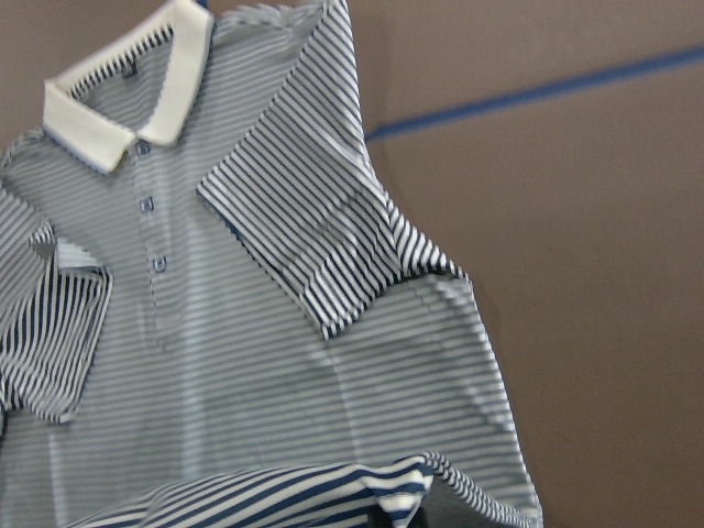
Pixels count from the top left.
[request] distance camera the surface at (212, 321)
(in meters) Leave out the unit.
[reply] 0.391
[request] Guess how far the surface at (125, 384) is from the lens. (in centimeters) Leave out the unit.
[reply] 40.8
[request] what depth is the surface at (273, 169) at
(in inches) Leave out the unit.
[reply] 15.2
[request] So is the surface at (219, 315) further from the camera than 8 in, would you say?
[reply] Yes.
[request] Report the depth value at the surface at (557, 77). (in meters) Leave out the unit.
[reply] 0.341
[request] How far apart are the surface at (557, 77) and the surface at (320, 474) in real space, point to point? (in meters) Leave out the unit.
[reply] 0.300
